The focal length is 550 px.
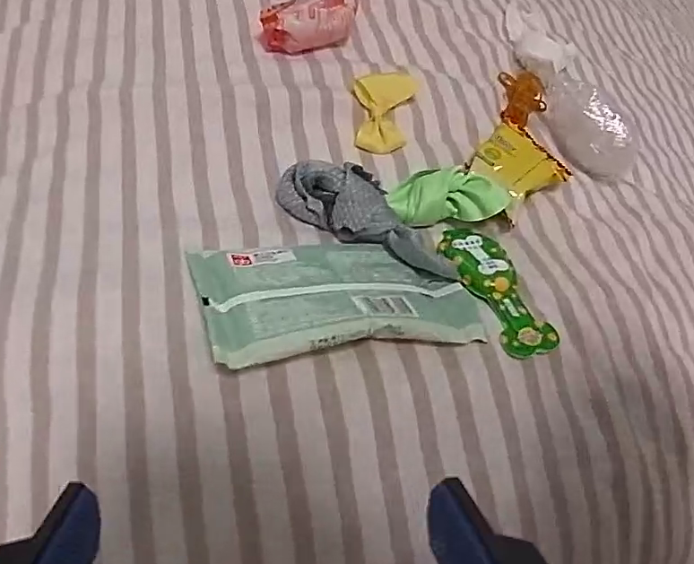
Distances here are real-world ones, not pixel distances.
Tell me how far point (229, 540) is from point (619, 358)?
0.812ft

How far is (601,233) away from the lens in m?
0.379

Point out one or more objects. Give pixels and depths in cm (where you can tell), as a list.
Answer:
- pale green flat packet (331, 305): 26.3 cm
- yellow snack wrapper (516, 160): 36.7 cm
- clear knotted bag (585, 117)
- pink wrapper (309, 10): 36.6 cm
- green bone-shaped wrapper (498, 292): 31.3 cm
- grey rag (341, 202): 31.3 cm

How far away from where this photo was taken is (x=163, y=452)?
0.722 feet

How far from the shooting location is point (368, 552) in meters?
0.220

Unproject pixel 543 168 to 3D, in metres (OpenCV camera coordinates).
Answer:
(0.142, -0.083, 0.372)

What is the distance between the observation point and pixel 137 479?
210mm

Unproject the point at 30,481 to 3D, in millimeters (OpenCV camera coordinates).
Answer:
(-134, 84, 196)

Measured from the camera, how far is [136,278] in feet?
0.889

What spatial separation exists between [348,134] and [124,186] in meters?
0.151

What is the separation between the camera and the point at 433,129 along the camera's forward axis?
1.285ft

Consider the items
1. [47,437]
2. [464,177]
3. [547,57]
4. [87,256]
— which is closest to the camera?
[47,437]

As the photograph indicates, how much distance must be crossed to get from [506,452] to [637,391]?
4.35 inches

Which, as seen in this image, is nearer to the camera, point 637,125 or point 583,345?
point 583,345

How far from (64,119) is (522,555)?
0.355 metres

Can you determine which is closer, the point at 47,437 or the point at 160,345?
the point at 47,437

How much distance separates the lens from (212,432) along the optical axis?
0.756 feet

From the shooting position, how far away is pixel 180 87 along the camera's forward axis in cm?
35.5
